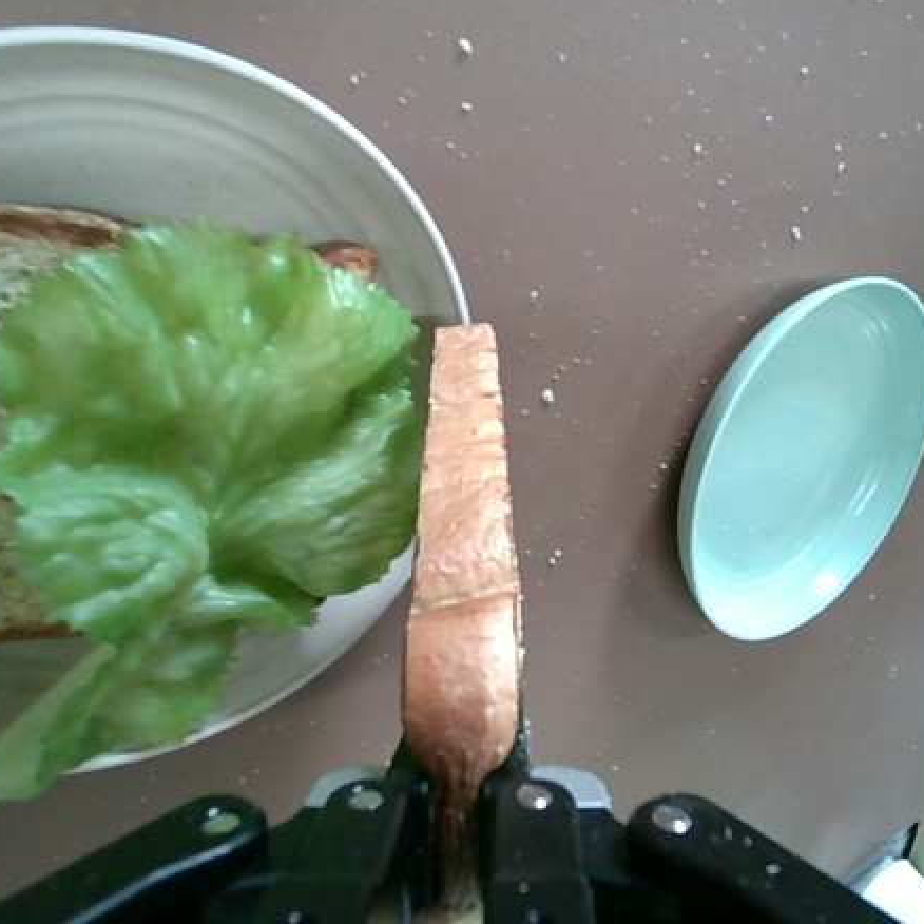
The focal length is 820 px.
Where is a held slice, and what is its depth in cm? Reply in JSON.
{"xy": [467, 524], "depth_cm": 14.5}
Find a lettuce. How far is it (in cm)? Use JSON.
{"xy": [197, 439], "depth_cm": 19.4}
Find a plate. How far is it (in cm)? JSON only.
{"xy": [157, 112], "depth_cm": 20.4}
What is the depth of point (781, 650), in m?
0.525
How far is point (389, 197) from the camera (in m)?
0.242
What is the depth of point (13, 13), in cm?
18.8
